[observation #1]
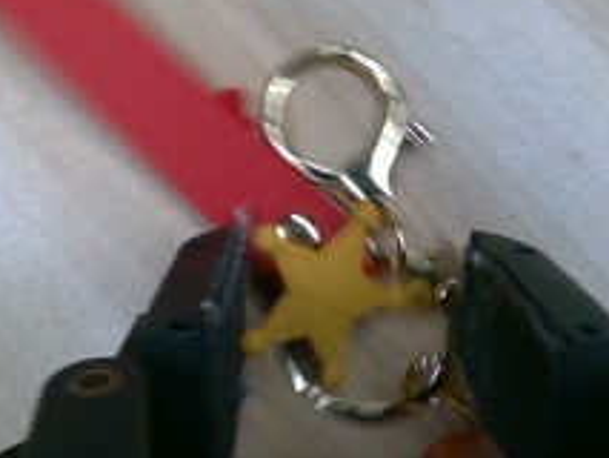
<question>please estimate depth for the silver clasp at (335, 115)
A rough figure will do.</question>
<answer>The distance from the camera to the silver clasp at (335, 115) comes out to 110 mm.</answer>
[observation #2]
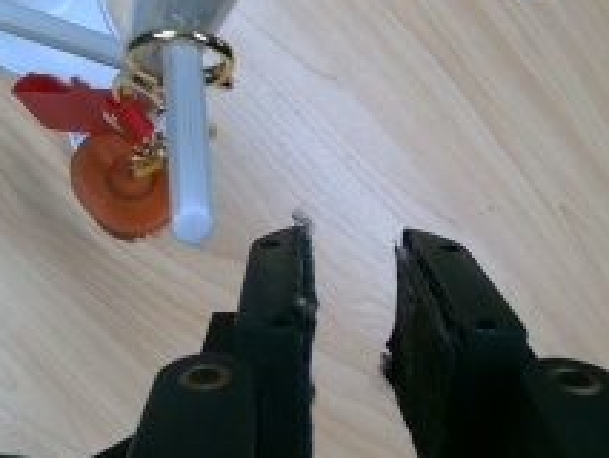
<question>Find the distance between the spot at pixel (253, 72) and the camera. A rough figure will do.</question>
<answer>The spot at pixel (253, 72) sits 333 mm from the camera.</answer>
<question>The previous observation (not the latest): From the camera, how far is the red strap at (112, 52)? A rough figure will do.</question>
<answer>The red strap at (112, 52) has a depth from the camera of 107 mm.</answer>
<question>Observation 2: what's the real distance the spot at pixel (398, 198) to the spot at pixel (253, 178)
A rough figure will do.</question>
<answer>As the crow flies, the spot at pixel (398, 198) to the spot at pixel (253, 178) is 87 mm.</answer>
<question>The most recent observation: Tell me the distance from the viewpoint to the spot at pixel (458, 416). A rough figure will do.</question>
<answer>The camera is separated from the spot at pixel (458, 416) by 77 mm.</answer>
